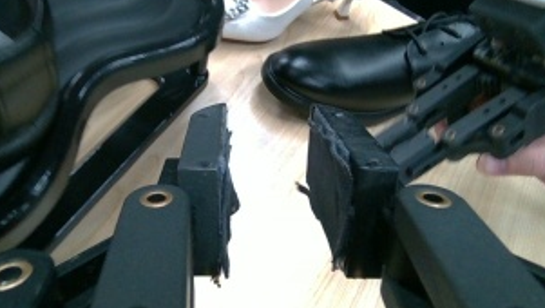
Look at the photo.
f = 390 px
Of pixel <533, 64> and the black leather shoe at <352, 73>, the camera is closer to pixel <533, 64>.
Looking through the camera, pixel <415, 211> is about 7.2 cm away.
Pixel <203, 298> sits 28.3 cm from the camera.
Pixel <258, 127> is at a depth of 37.4 cm.
Between pixel <2, 216> and pixel <330, 118>, the nearer to the camera turns out to be pixel <330, 118>.
A straight line from pixel <2, 216> to the black leather shoe at <352, 73> would be 30.4 cm long.
Along the camera's viewing axis, pixel <15, 209> is 18.0 cm out.
